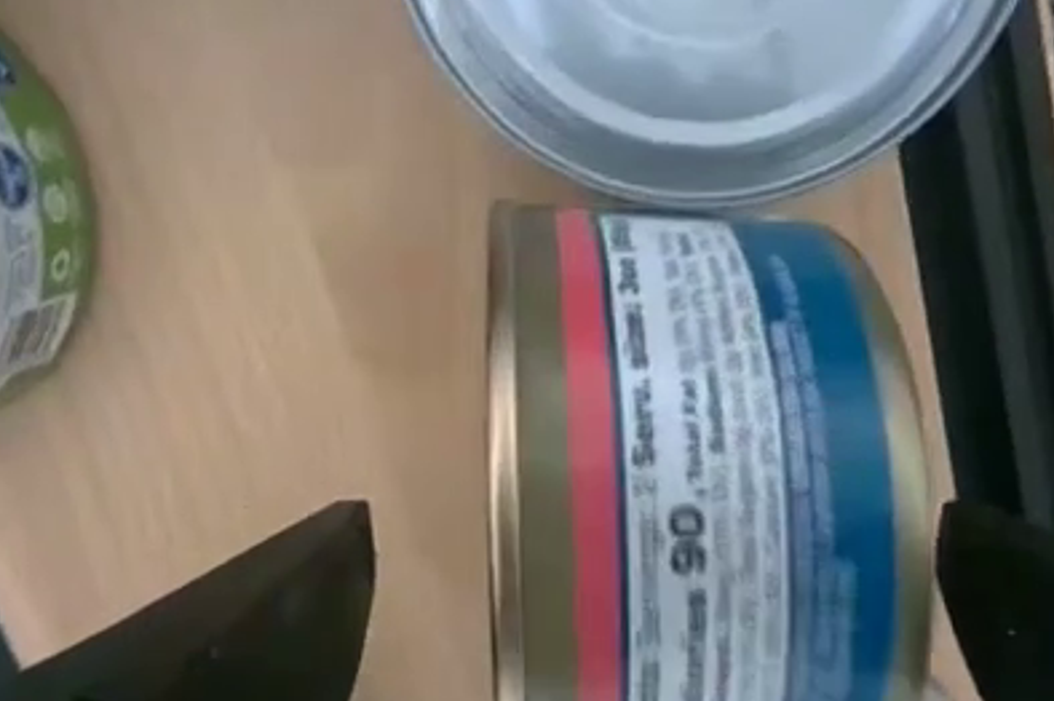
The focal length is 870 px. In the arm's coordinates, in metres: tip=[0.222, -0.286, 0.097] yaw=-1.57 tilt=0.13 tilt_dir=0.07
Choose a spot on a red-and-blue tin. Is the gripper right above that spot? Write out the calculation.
Red-and-blue tin: pixel (702, 507)
Spot straight below the gripper: (657, 534)
Error right in the image ≈ 0.003 m
Error up in the image ≈ 0.012 m
Image right, in the arm's axes = (cos(yaw), sin(yaw)) = (cos(-1.57), sin(-1.57)) = (0.001, -1.000)
Image up, in the arm's axes = (-sin(yaw), cos(yaw)) = (1.000, 0.001)
Move = error right · image right + error up · image up = 0.003 · (0.001, -1.000) + 0.012 · (1.000, 0.001) = (0.012, -0.003) m
Goal = tip + move = (0.222, -0.286) + (0.012, -0.003) = (0.234, -0.289) m
Length of the move = √(0.012² + (-0.003)²) = 0.012 m
Lined up (within 0.02 m)? 0.012 < 0.02, so yes
